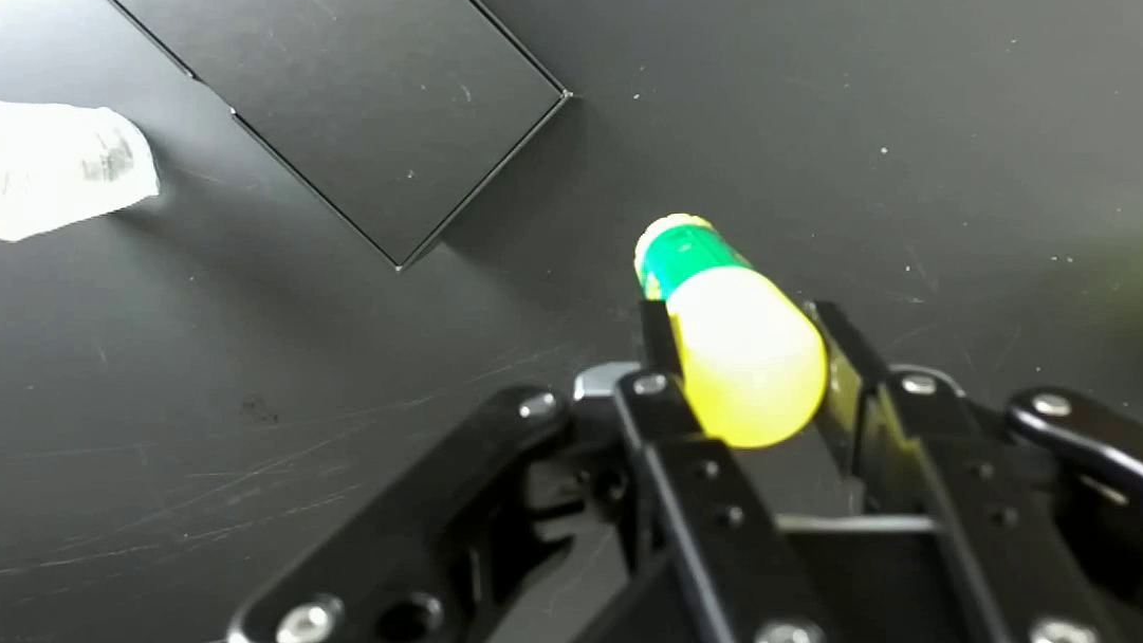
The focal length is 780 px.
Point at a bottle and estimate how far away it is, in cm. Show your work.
Location: (49, 168)
Endpoints: (41, 104), (41, 234)
Apparent size = 234 - 104 = 130 px
Real size ≈ 5.7 cm
Distance = focal length × real size / apparent size = 780 × 5.7 / 130 = 34.2 cm
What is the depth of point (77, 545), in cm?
43.4
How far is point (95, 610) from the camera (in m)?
0.444
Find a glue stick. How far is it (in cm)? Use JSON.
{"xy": [745, 359], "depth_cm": 15.3}
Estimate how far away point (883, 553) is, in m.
0.092
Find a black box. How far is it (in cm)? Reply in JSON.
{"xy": [344, 51], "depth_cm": 29.5}
